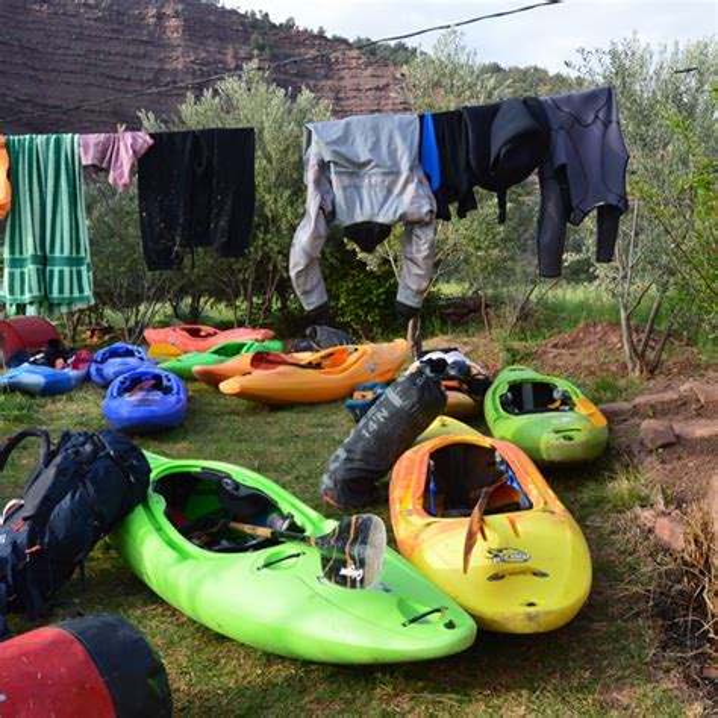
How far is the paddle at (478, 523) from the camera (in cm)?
313.5
